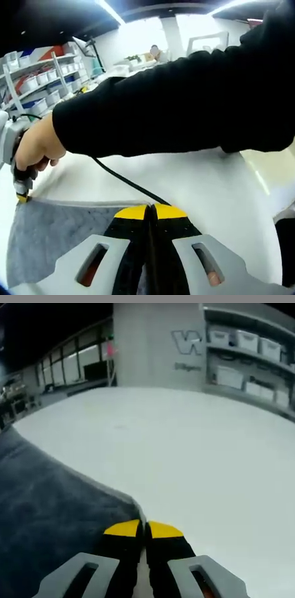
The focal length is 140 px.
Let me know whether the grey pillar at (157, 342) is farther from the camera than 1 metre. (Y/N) Y
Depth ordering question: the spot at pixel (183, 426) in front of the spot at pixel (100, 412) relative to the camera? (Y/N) Y
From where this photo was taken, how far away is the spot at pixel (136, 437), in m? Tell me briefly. Roughly 0.25 metres from the viewpoint.
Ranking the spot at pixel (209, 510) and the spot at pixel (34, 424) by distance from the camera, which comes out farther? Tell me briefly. The farther one is the spot at pixel (34, 424).
